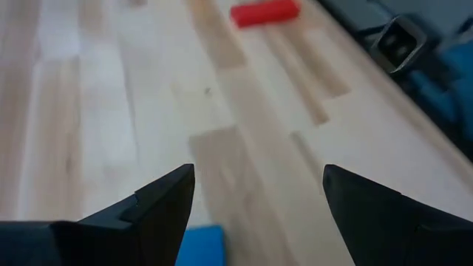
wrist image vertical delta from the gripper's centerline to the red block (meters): 0.100 up
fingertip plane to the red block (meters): 0.248
